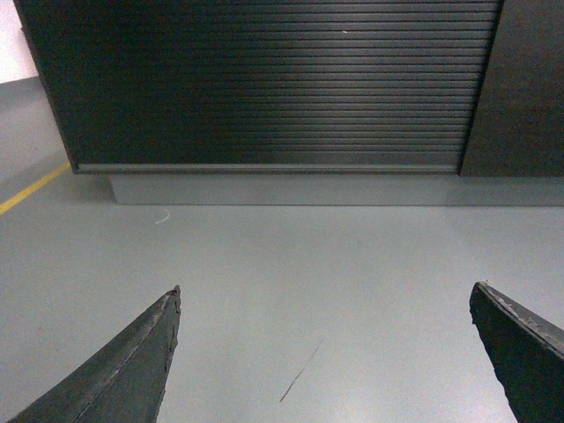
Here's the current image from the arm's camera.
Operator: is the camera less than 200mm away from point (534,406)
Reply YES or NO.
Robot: YES
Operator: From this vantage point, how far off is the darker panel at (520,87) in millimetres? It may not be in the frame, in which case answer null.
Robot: 1046mm
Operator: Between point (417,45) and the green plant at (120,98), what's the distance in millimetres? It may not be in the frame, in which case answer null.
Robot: null
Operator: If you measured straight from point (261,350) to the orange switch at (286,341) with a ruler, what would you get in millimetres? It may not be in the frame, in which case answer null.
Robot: null
